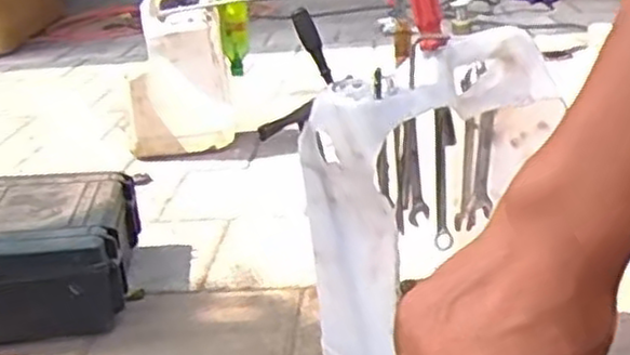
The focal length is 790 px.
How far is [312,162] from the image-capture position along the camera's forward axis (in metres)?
0.731

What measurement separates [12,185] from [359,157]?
57.9cm

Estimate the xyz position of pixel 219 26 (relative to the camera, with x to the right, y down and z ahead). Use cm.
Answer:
(-17.4, -27.6, 144.5)

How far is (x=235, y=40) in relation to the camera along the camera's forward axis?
1509 mm

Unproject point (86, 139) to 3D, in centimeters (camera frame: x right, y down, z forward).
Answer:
(-49.3, -8.3, 169.4)

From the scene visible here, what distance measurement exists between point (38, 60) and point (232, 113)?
1087 millimetres

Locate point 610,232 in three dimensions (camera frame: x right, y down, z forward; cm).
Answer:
(13.6, 2.5, 36.5)

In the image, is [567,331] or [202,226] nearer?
[567,331]

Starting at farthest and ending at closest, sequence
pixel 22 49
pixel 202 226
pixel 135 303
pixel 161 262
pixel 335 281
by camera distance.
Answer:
pixel 22 49 > pixel 202 226 > pixel 161 262 > pixel 135 303 > pixel 335 281

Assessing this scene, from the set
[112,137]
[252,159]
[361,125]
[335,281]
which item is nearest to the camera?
[361,125]

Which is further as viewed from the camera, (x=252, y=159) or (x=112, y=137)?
(x=112, y=137)

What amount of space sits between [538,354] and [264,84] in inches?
66.06

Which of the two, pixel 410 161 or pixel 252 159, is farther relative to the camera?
pixel 252 159

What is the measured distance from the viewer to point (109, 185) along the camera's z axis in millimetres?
1049

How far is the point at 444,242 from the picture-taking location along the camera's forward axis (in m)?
0.866

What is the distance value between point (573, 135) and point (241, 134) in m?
1.243

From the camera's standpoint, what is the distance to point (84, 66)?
2.290m

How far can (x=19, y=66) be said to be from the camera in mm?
2333

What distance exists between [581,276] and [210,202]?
3.285ft

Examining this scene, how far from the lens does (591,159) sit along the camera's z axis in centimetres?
36.8

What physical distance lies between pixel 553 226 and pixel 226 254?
0.797 metres

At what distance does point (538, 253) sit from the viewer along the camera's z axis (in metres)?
0.369

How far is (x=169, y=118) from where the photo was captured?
1486 millimetres
